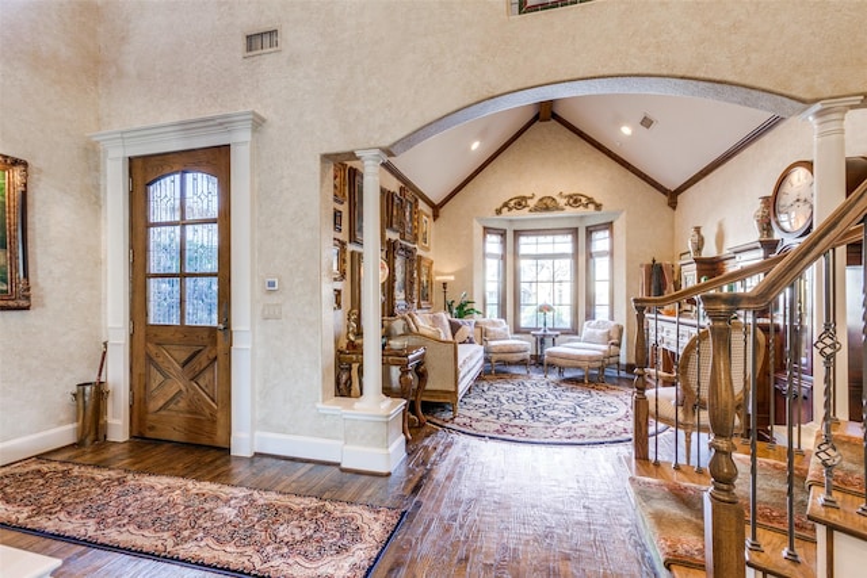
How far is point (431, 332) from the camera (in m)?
4.568
